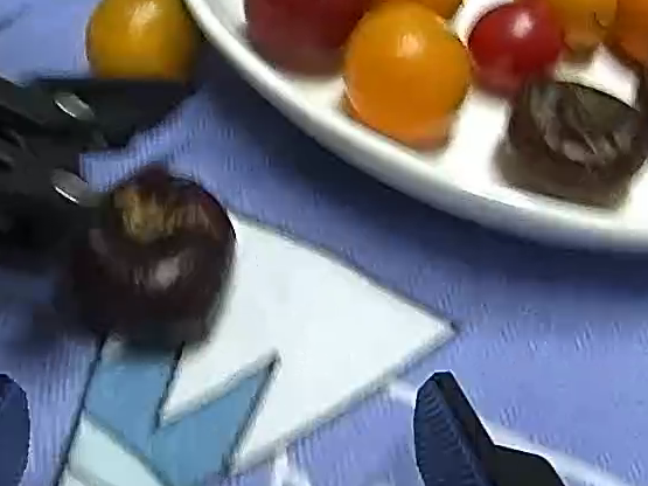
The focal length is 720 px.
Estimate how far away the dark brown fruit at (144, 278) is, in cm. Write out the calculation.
Actual size ≈ 4.1 cm
Endpoints: (127, 342), (174, 173)
Size in the image = √((174 - 127)² + (342 - 173)²) = 175 px
Depth = focal length × actual size / size in the image = 720 × 4.1 / 175 = 16.9 cm
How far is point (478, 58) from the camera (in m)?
0.202
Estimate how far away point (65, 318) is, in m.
0.174
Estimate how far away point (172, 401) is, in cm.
15.9
